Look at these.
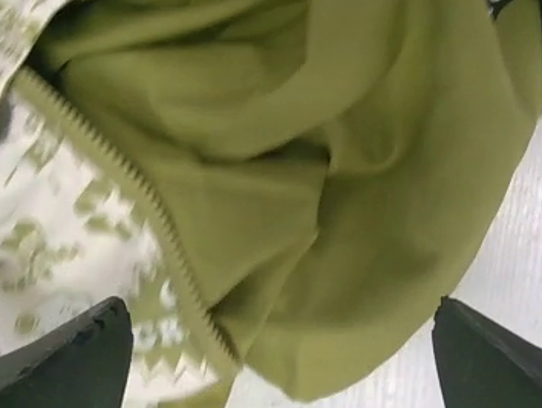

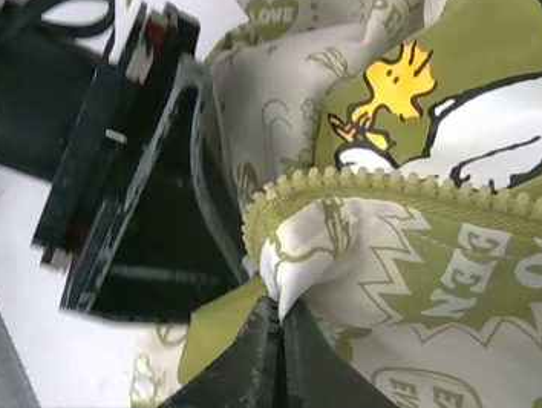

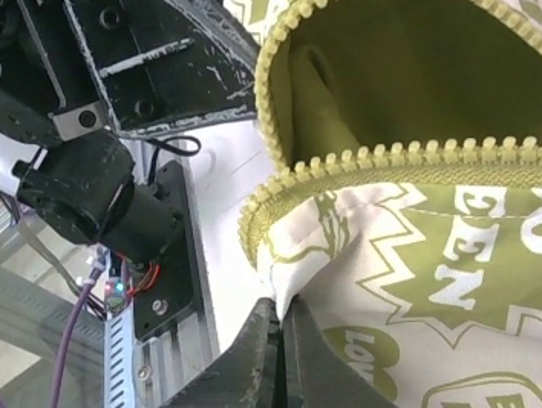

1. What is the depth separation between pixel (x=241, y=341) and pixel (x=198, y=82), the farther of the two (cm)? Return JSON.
{"value_cm": 6.4}
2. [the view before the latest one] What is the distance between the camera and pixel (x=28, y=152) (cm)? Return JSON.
{"value_cm": 22.0}
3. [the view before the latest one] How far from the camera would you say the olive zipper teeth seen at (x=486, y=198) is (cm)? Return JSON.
{"value_cm": 12.3}
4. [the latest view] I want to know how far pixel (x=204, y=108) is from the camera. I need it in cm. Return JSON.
{"value_cm": 17.6}
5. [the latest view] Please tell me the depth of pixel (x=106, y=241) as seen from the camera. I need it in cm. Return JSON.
{"value_cm": 51.4}
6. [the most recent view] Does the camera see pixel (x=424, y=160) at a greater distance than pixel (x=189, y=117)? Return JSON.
{"value": false}
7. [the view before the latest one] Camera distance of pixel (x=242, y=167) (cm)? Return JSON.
{"value_cm": 27.7}
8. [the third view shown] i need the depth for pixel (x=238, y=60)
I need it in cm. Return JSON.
{"value_cm": 15.3}
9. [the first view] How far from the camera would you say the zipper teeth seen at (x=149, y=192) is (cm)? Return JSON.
{"value_cm": 22.7}
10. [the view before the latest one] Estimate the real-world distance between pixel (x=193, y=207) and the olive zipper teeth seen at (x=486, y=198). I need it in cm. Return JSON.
{"value_cm": 12.8}
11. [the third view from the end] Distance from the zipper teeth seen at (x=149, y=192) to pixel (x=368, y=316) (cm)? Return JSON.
{"value_cm": 10.5}
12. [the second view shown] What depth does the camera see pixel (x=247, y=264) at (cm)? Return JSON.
{"value_cm": 24.8}
